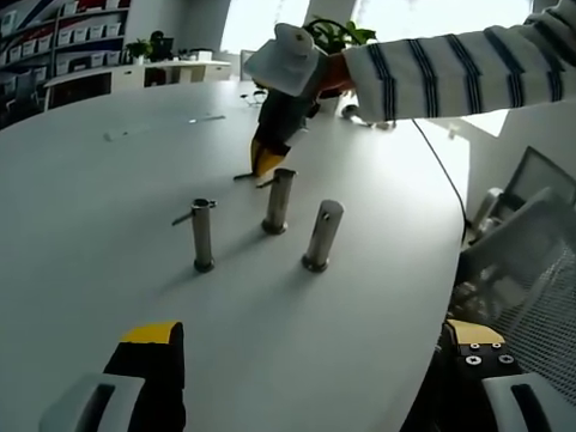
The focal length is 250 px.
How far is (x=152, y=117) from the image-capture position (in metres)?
0.516

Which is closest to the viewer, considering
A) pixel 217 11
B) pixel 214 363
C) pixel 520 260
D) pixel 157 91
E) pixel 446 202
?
pixel 214 363

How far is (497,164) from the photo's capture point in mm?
1655

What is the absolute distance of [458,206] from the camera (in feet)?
1.379

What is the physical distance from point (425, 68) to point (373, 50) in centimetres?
6.2

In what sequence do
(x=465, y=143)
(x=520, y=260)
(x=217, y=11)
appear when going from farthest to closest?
(x=217, y=11), (x=465, y=143), (x=520, y=260)

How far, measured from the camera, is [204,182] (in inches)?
12.57

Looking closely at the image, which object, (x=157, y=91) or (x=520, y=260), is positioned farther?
(x=157, y=91)

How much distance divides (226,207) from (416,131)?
1.073 metres

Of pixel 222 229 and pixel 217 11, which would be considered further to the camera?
pixel 217 11

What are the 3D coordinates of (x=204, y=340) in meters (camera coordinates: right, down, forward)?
(-0.060, 0.087, 0.156)

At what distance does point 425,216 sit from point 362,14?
8.948 ft

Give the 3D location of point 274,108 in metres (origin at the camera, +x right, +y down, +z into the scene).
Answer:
(-0.019, -0.139, 0.307)

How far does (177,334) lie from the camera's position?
9.5 cm

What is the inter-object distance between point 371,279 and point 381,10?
282.8 cm

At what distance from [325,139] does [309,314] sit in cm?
46.4

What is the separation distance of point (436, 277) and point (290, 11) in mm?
3565

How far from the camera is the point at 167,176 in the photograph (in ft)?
1.041

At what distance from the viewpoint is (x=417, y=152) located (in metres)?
0.678

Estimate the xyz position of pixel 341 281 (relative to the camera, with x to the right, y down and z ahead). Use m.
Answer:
(0.049, 0.061, 0.224)

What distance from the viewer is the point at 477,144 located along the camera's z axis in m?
1.739

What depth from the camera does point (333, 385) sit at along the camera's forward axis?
5.61 inches

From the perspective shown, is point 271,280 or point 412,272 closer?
point 271,280
